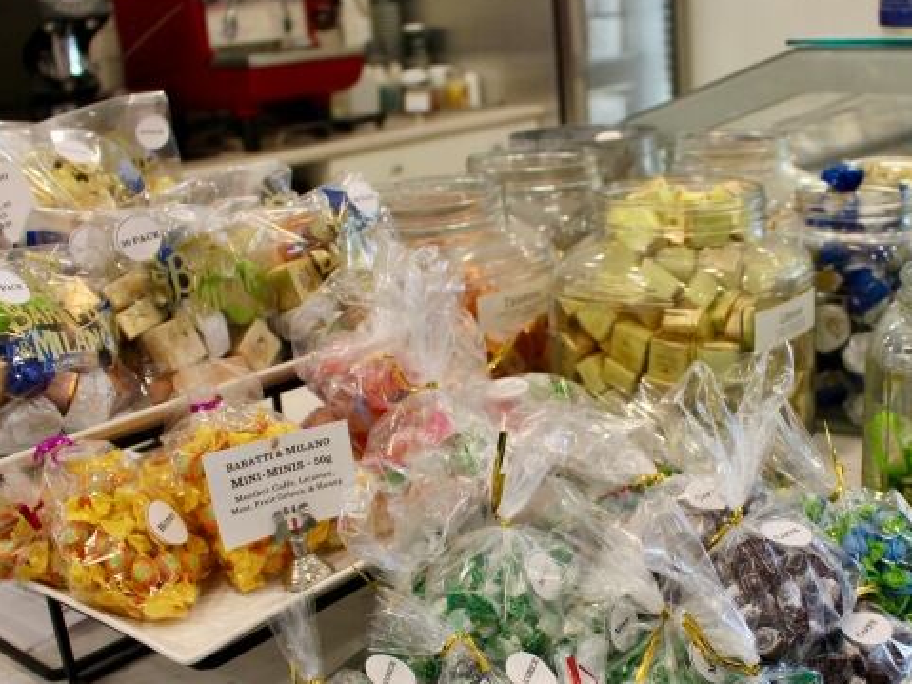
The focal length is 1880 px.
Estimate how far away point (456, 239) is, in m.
1.628
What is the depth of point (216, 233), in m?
1.448
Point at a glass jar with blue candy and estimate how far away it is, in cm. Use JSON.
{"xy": [853, 277], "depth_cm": 164.8}
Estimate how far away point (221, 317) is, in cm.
144.0
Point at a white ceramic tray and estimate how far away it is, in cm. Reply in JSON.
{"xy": [103, 429], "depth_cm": 134.3}
